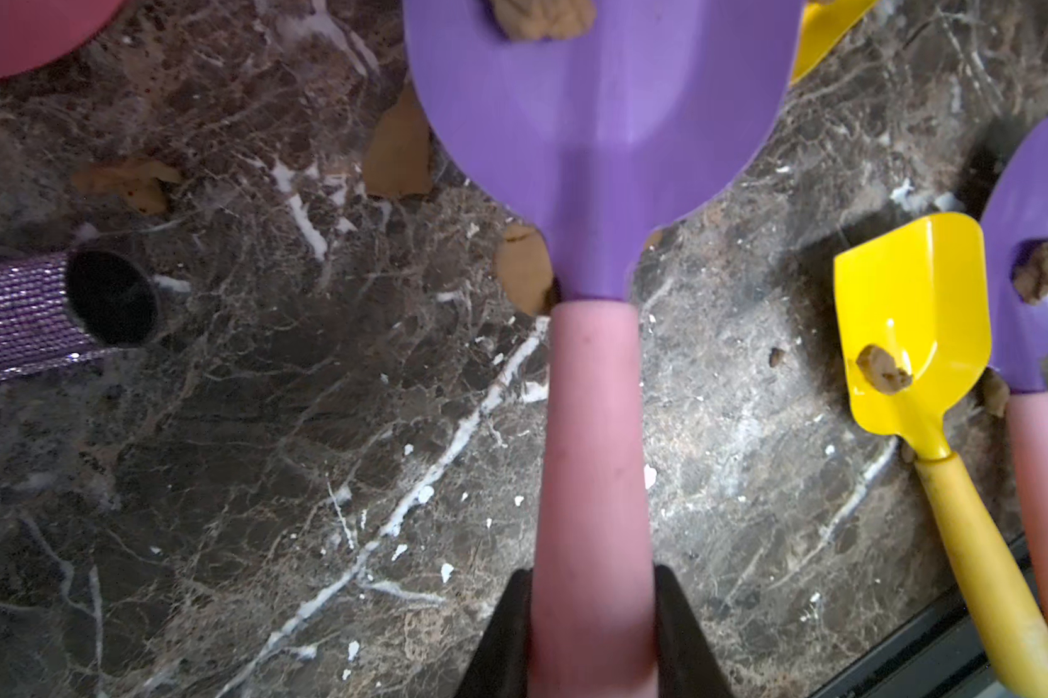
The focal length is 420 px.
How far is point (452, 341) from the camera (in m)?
0.185
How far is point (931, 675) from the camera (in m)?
0.223
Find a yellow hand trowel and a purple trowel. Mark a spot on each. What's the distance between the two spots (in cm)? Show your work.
Yellow hand trowel: at (909, 280), depth ≈ 18.8 cm
Purple trowel: at (1035, 211), depth ≈ 19.2 cm
Offset in the image plane ≈ 6.7 cm
Depth offset = 19.2 - 18.8 = 0.4 cm
Straight-line distance = sqrt(offset in the image plane^2 + depth offset^2) = sqrt(6.7^2 + 0.4^2) = 6.7 cm
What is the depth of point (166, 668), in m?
0.189
